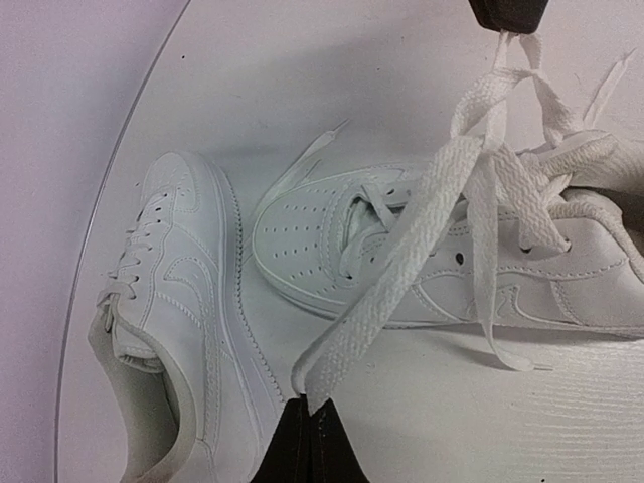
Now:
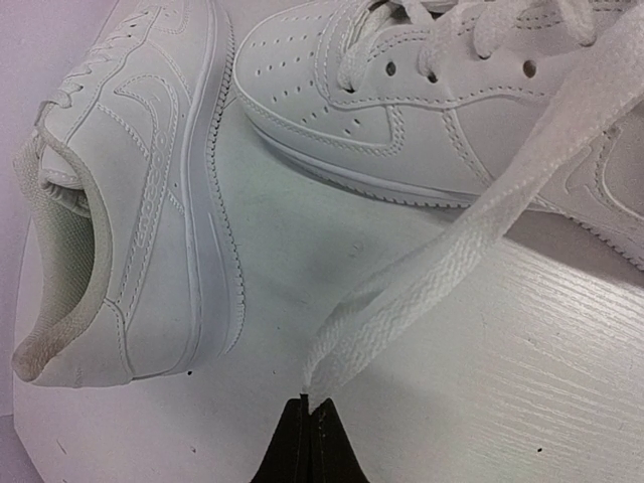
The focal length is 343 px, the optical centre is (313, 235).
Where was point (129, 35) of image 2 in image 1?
[158, 220]
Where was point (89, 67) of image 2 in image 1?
[136, 257]
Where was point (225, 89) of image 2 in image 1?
[239, 248]
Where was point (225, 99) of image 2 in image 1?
[241, 257]
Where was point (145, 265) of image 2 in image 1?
[218, 409]
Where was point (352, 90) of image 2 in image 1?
[350, 276]
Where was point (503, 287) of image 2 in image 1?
[484, 371]
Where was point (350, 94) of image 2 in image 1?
[350, 279]
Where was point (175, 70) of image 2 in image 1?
[202, 247]
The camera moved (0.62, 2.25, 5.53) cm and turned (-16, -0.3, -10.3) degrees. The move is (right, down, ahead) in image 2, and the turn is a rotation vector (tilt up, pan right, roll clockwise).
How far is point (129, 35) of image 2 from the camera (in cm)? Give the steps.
Match in image 1: (158, 220)
Lens distortion: too large to triangulate
Estimated depth ≈ 14.7 cm
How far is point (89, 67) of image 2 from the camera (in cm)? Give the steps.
Match in image 1: (136, 257)
Lens distortion: too large to triangulate
Estimated depth ≈ 12.6 cm
